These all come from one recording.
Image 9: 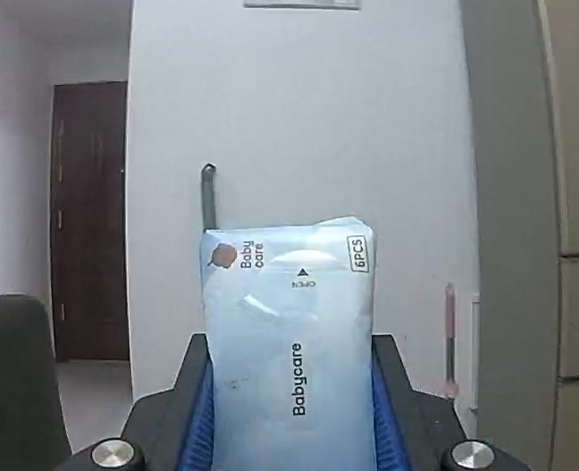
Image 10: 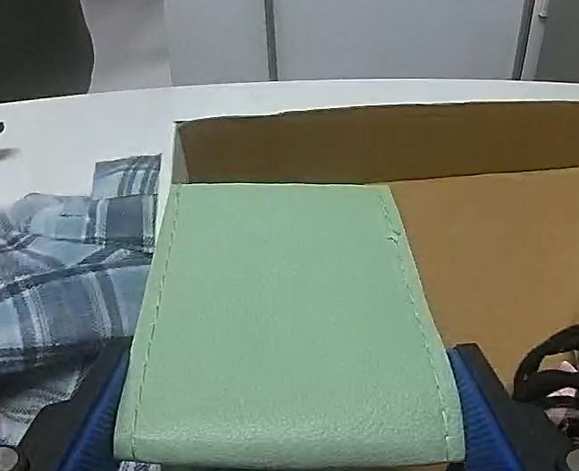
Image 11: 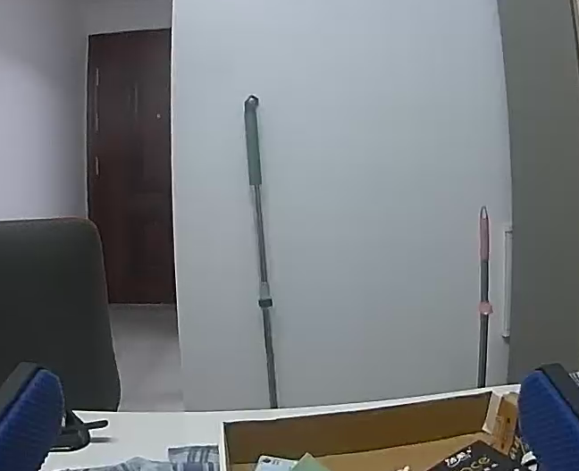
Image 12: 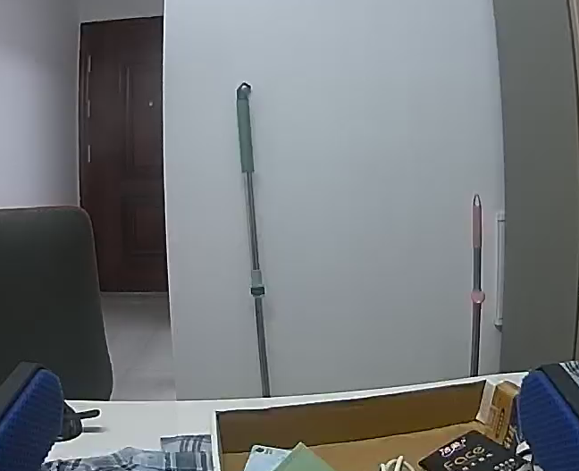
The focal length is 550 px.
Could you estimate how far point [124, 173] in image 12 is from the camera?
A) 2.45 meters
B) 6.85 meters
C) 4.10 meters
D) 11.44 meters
C) 4.10 meters
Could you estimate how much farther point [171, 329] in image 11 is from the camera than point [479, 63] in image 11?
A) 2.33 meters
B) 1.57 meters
A) 2.33 meters
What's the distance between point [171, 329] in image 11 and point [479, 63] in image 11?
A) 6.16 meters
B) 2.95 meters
B) 2.95 meters
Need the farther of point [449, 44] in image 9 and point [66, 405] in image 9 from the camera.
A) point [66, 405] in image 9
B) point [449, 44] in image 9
A) point [66, 405] in image 9
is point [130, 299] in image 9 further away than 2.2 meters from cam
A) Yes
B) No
B) No
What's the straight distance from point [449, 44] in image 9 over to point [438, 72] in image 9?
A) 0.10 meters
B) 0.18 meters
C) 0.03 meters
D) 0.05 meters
A) 0.10 meters
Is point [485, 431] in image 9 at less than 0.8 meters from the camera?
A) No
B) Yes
A) No
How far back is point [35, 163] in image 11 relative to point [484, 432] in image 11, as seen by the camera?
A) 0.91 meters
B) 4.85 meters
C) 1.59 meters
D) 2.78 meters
D) 2.78 meters
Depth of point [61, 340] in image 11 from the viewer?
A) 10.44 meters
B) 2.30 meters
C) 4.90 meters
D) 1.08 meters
D) 1.08 meters
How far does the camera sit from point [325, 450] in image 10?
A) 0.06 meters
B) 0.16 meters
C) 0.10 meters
C) 0.10 meters
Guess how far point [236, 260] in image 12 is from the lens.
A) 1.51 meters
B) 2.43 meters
A) 1.51 meters
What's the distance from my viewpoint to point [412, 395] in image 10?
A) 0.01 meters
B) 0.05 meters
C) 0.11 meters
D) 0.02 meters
C) 0.11 meters
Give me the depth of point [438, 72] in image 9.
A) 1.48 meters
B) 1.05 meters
A) 1.48 meters
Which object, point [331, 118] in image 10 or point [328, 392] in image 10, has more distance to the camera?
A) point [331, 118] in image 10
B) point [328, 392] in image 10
A) point [331, 118] in image 10
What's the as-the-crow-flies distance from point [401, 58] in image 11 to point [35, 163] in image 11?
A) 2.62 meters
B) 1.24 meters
A) 2.62 meters
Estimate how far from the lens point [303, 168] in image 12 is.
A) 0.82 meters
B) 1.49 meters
B) 1.49 meters
